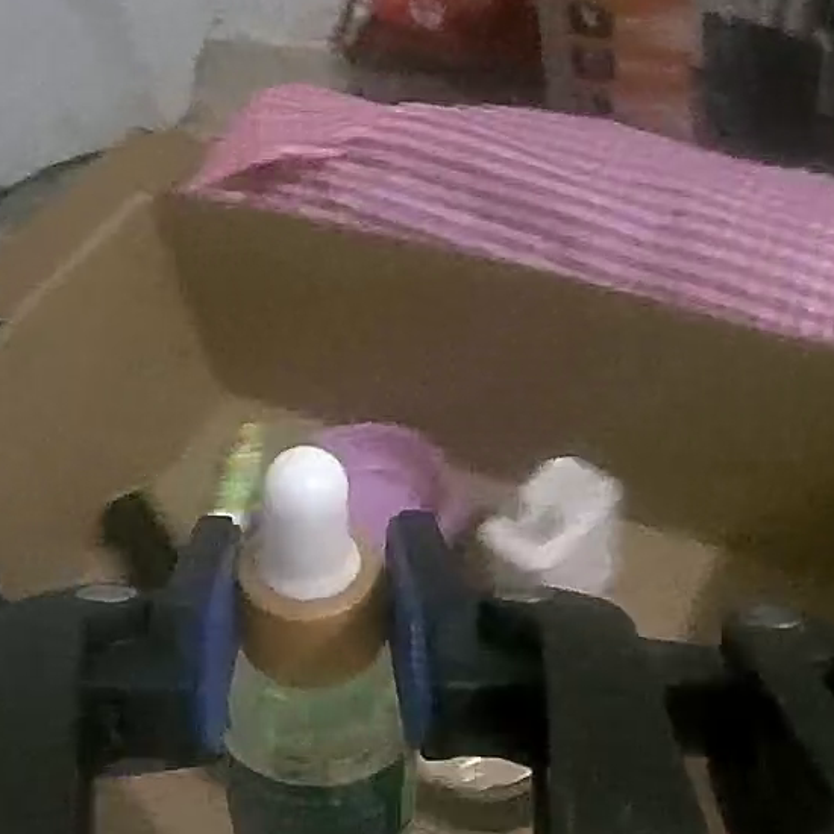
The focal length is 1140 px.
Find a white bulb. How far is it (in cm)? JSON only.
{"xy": [310, 507], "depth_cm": 12.0}
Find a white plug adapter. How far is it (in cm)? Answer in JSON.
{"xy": [552, 522], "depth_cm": 34.4}
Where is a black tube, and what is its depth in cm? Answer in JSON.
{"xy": [138, 537], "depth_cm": 41.2}
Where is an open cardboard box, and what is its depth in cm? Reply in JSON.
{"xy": [552, 363], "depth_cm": 36.2}
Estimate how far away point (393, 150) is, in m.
0.55
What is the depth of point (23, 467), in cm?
39.0
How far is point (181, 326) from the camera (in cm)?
45.0
